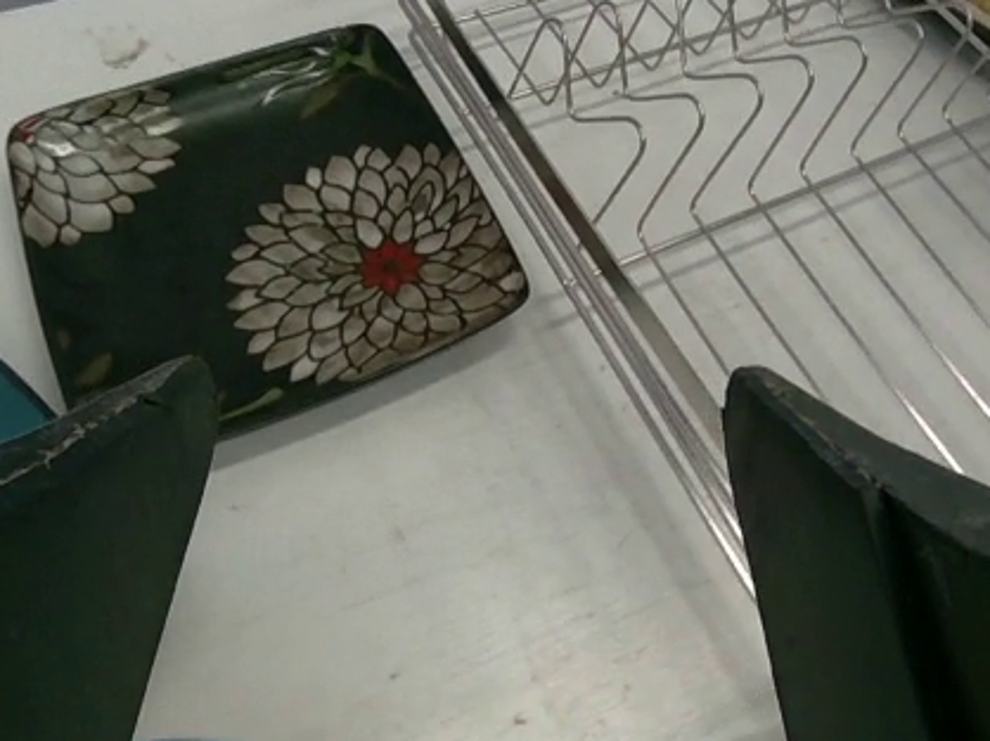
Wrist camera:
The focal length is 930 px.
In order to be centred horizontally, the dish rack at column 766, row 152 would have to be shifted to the left.
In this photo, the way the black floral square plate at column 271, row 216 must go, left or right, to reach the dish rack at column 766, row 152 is right.
